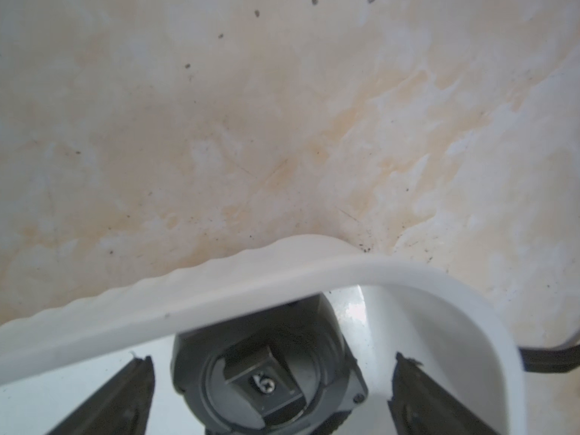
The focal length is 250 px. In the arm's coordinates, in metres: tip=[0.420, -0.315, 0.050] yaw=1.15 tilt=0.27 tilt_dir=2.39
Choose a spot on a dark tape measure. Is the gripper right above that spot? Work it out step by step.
Dark tape measure: at (268, 382)
Where the gripper would land: (262, 366)
Gap right in the image: about 0.001 m
Gap up in the image: about 0.004 m
Image right, in the arm's axes = (cos(yaw), sin(yaw)) = (cos(1.15), sin(1.15)) = (0.408, 0.913)
Image up, in the arm's axes = (-sin(yaw), cos(yaw)) = (-0.913, 0.408)
Move = gap right * image right + gap up * image up = 0.001 * (0.408, 0.913) + 0.004 * (-0.913, 0.408) = (-0.003, 0.003) m
Goal = tip + move = (0.420, -0.315) + (-0.003, 0.003) = (0.417, -0.312) m
Length of the move = sqrt((-0.003)^2 + 0.003^2) = 0.004 m
Lined up (within 0.02 m)? 0.004 < 0.02, so yes
